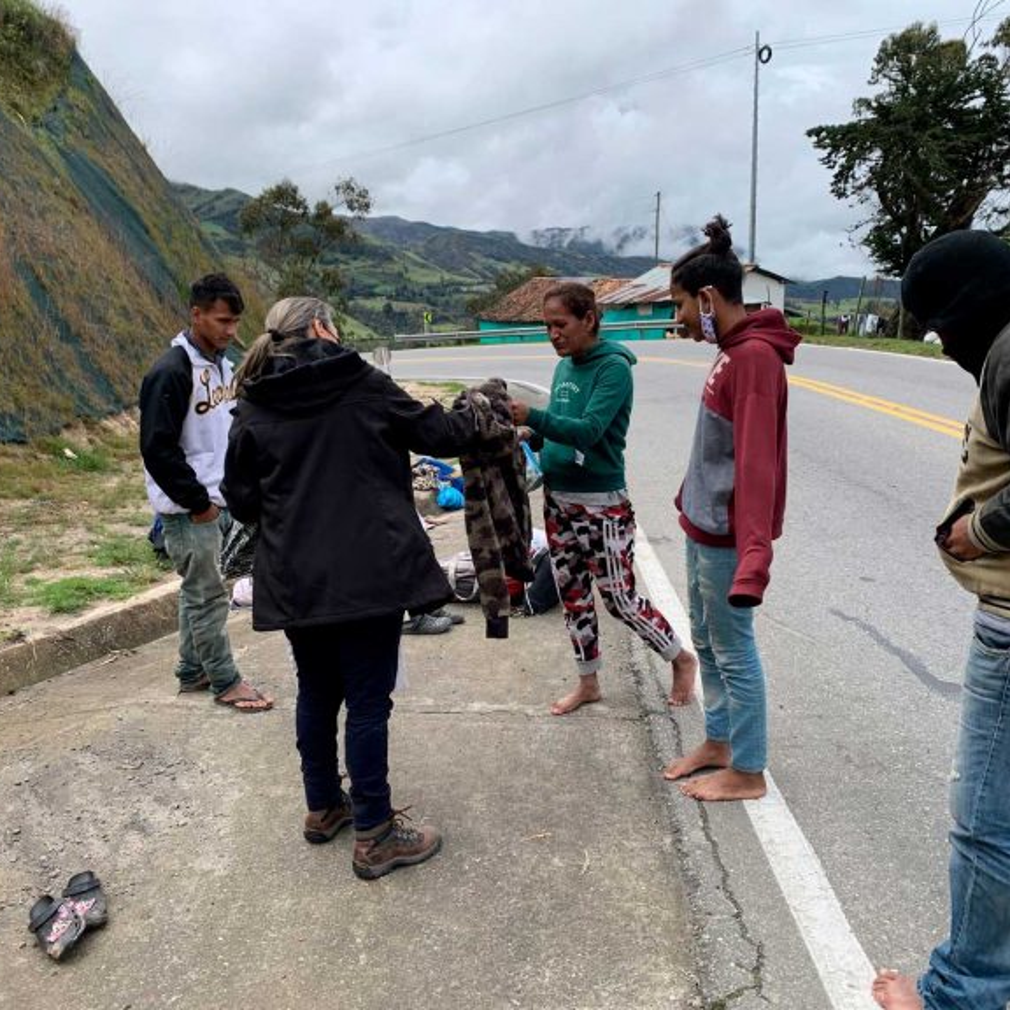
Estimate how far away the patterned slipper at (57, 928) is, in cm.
260.4
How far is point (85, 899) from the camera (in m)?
2.725
